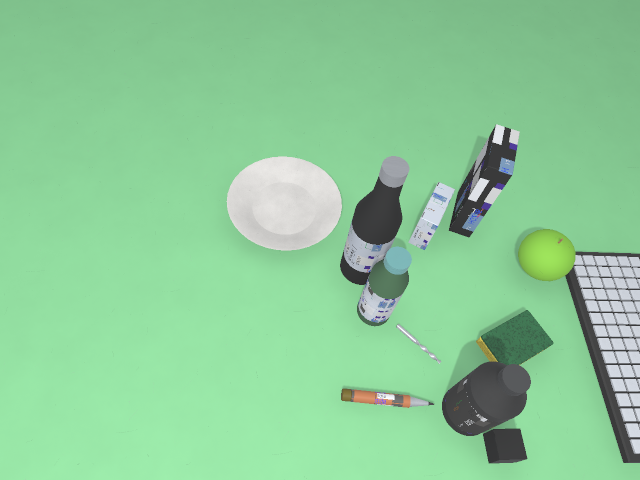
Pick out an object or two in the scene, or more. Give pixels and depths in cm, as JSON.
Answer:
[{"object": "box", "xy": [485, 180], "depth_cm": 66.2}, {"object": "sponge", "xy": [515, 340], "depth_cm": 66.4}]

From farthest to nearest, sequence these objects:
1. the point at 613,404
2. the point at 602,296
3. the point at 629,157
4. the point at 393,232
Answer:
the point at 629,157
the point at 602,296
the point at 613,404
the point at 393,232

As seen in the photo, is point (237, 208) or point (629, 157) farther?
point (629, 157)

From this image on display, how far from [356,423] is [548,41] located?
2.991 ft

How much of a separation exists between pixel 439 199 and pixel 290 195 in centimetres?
23.0

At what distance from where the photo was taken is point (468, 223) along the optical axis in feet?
2.447

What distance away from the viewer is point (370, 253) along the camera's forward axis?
2.078 ft

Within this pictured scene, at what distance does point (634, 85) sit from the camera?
101.0 cm

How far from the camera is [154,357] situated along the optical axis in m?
0.630

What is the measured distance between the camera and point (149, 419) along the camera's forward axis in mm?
591

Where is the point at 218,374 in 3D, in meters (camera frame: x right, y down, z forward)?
(-0.130, 0.172, 0.627)

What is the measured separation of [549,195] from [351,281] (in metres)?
0.391

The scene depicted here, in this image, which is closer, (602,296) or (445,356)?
(445,356)

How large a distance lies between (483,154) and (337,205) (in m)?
0.224

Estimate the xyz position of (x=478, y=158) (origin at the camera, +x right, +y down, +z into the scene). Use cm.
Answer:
(23.6, -12.1, 73.0)

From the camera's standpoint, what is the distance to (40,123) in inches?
31.82

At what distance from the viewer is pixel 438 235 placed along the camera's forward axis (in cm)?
77.0

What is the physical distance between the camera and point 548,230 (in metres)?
0.716
